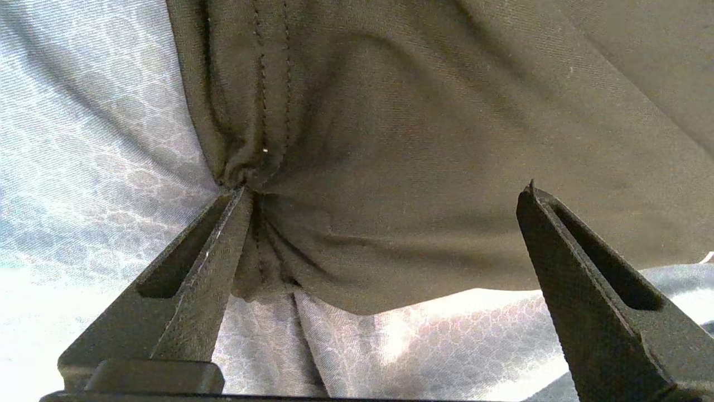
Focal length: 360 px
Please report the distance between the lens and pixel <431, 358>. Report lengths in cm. 15 centimetres.
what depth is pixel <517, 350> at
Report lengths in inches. 7 inches.
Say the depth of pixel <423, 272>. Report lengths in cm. 14 centimetres.
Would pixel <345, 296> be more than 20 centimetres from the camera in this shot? No.
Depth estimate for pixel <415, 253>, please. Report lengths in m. 0.14 metres.
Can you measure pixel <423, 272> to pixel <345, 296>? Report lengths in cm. 3 centimetres.
